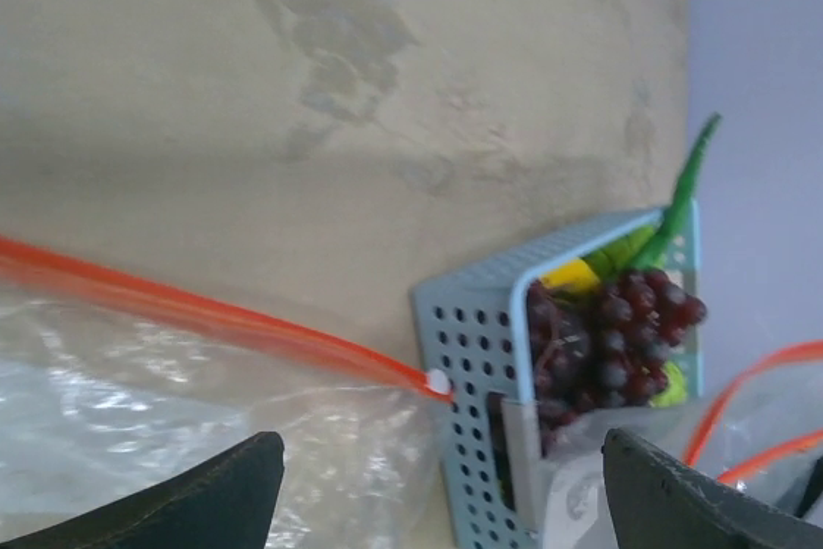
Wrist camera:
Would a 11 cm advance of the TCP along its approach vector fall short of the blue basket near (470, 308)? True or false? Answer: true
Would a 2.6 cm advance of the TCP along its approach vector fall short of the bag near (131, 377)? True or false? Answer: true
